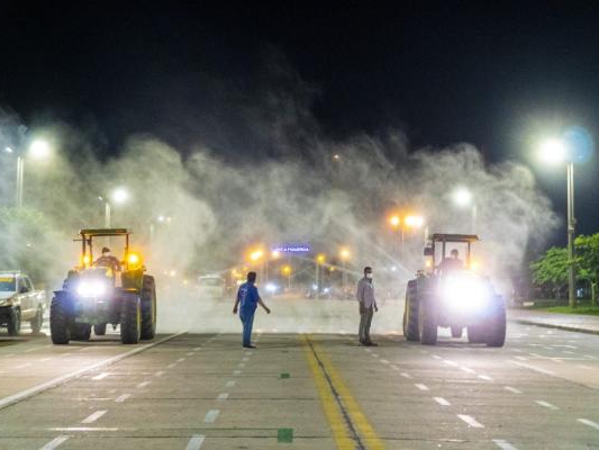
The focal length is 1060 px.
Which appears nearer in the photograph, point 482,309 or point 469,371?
point 469,371

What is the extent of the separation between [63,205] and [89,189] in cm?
266

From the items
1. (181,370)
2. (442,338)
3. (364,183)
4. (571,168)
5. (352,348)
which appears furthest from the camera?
(364,183)

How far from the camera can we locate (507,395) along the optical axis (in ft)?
54.4

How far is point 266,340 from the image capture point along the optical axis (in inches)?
1212

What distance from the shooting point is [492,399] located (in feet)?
52.1

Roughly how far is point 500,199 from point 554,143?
11.1 m

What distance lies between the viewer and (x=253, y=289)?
90.5ft

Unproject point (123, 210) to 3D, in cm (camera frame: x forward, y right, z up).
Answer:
(7871, -1316, 105)

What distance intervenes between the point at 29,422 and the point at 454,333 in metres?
22.5

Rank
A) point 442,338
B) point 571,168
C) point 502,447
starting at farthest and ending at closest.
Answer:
point 571,168 → point 442,338 → point 502,447

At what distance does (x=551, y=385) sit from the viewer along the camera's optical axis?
60.1ft

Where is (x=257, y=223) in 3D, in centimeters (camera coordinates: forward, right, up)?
(7892, -311, 13)

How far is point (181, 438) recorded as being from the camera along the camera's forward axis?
11.8m

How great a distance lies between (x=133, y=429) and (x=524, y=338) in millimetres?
24900

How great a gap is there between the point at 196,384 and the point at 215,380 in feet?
2.02

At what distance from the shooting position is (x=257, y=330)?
37.8 metres

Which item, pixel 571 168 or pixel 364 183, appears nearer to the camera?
pixel 571 168

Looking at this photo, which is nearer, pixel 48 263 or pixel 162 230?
pixel 48 263

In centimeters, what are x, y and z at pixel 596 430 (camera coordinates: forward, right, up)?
(1282, 359, -248)

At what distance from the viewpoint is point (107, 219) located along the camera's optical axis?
55.6m

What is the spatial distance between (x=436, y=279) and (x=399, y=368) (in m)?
9.00

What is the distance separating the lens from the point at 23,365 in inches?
851
